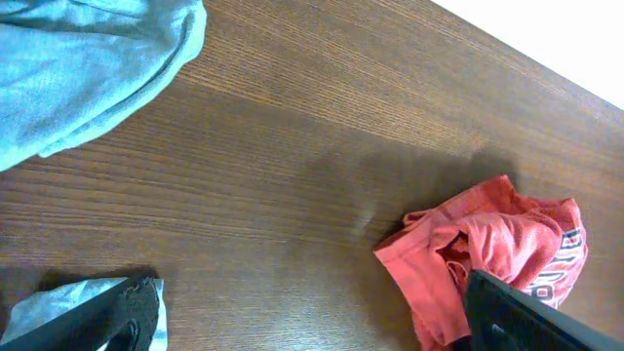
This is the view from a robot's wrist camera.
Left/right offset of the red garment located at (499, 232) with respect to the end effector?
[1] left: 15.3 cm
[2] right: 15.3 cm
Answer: 2
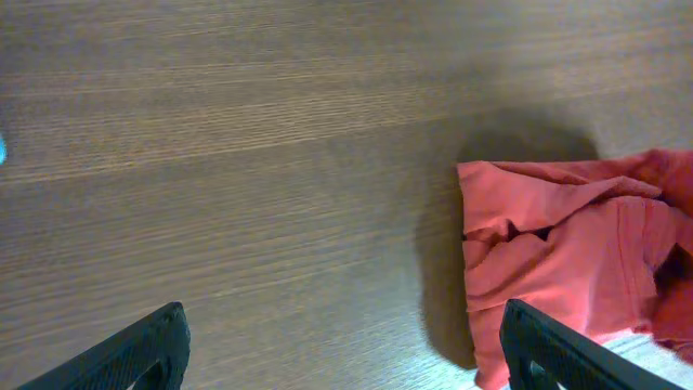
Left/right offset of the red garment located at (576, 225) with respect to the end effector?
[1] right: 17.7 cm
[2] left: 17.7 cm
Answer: 1
